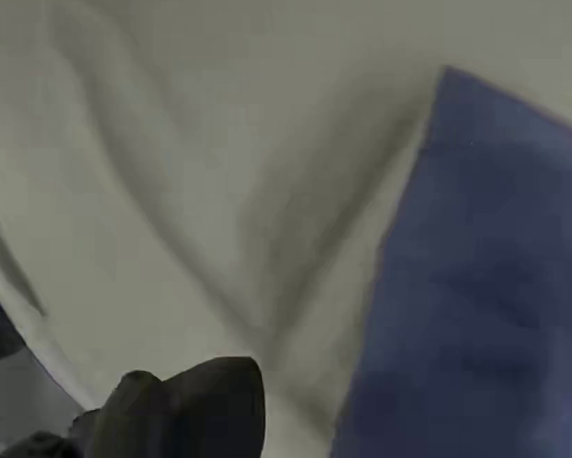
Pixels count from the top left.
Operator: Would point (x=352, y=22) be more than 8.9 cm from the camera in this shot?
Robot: Yes.
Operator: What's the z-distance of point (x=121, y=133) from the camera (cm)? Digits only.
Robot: 20.5
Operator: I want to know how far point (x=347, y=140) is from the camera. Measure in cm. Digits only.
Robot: 17.9
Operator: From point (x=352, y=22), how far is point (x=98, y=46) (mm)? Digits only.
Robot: 153
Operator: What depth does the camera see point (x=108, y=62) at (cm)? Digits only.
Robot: 20.9
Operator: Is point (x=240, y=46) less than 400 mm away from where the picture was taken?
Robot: Yes.
